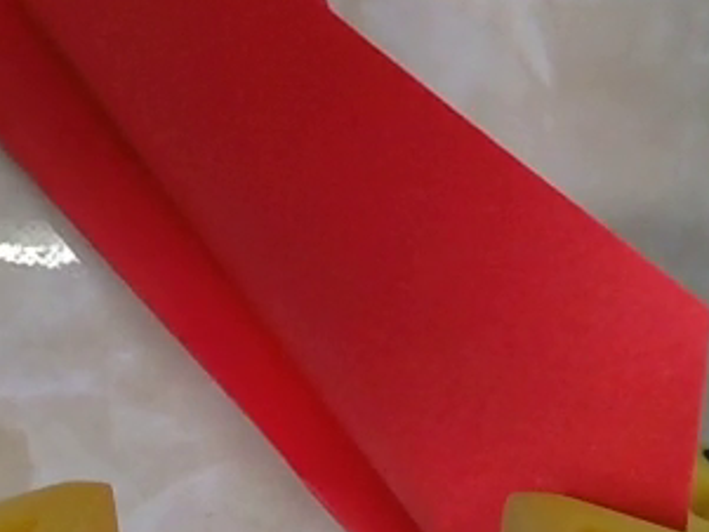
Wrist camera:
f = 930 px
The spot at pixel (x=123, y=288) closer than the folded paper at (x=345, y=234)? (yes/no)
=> No
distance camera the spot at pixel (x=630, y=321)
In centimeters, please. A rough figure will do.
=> The distance from the camera to the spot at pixel (x=630, y=321) is 9 centimeters.
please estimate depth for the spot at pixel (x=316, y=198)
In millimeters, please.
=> From the lens, the spot at pixel (x=316, y=198) is about 101 millimeters away.
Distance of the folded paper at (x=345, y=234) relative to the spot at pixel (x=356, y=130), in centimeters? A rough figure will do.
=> Measured point to point, the spot at pixel (x=356, y=130) and the folded paper at (x=345, y=234) are 1 centimeter apart.
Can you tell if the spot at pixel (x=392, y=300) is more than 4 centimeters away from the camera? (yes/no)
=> Yes
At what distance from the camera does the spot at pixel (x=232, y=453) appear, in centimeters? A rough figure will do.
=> From the lens, the spot at pixel (x=232, y=453) is about 16 centimeters away.
